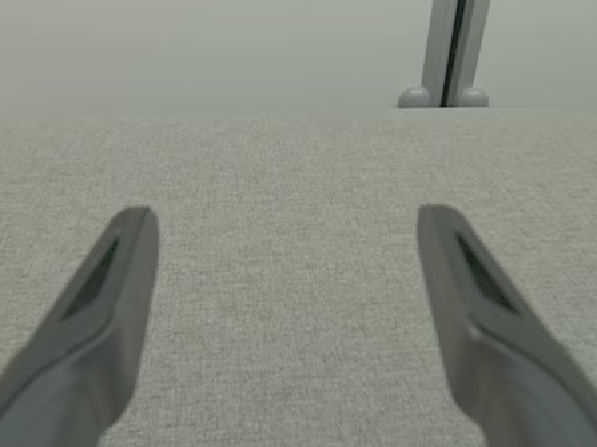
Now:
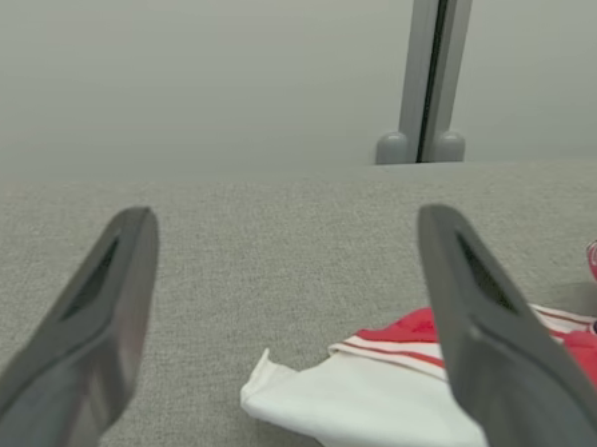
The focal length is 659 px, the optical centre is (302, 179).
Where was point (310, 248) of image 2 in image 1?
[324, 176]
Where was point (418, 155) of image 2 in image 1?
[441, 102]
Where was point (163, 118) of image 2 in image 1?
[186, 65]
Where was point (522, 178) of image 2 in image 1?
[542, 120]
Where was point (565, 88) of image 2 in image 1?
[593, 45]
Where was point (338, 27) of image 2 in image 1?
out of view
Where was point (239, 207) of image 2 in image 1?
[256, 139]
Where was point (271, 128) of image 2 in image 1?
[293, 79]
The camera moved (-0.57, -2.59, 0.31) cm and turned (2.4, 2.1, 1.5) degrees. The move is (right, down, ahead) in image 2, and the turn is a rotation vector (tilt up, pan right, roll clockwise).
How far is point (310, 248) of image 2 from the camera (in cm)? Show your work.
In image 1: (324, 176)
Lens distortion: small
Corrected for the turn = (324, 176) rotated by (-2.4, -2.1, -1.5) degrees = (300, 203)
Parallax in y = 203 - 248 = -45 px
Pixels from centre = 203 - 179 = 24 px
Depth = (focal length * move down - pixels from centre * move ahead) / parallax = (659 * (-2.59) - 24 * 0.31) / (-45) = (-1706.81 - 7.44) / (-45) = -1714.25 / (-45) = 38.1 cm
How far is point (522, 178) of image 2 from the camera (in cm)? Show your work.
In image 1: (542, 120)
Lens distortion: small
Corrected for the turn = (542, 120) rotated by (-2.4, -2.1, -1.5) degrees = (513, 142)
Parallax in y = 142 - 178 = -36 px
Pixels from centre = 142 - 179 = -37 px
Depth = (focal length * move down - pixels from centre * move ahead) / parallax = (659 * (-2.59) - (-37) * 0.31) / (-36) = (-1706.81 - (-11.47)) / (-36) = -1695.34 / (-36) = 47.1 cm
